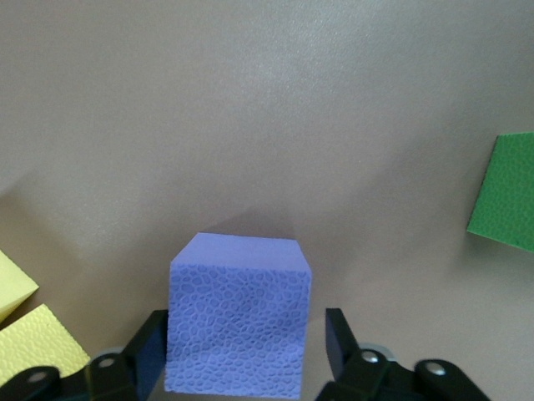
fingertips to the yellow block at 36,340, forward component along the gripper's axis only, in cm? 1.6 cm more.
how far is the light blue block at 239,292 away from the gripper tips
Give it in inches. Roughly 1.3 in.
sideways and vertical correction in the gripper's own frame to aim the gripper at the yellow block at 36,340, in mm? The gripper should go 121 mm to the left and 21 mm down.
